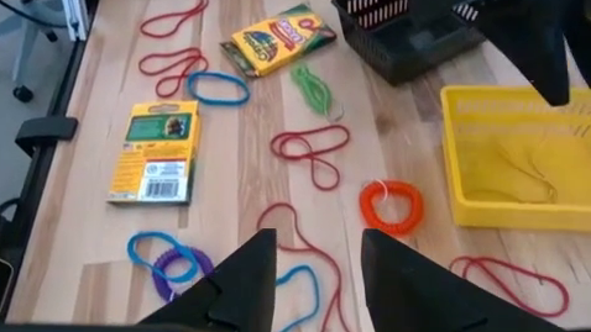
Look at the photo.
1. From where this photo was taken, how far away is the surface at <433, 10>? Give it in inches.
9.0 inches
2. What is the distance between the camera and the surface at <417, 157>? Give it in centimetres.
37.0 centimetres
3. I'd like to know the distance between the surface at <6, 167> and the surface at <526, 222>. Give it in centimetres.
169.5 centimetres
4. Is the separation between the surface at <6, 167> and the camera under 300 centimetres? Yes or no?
yes
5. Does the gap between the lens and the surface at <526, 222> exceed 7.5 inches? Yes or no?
yes
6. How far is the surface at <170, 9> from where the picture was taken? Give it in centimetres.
51.3 centimetres
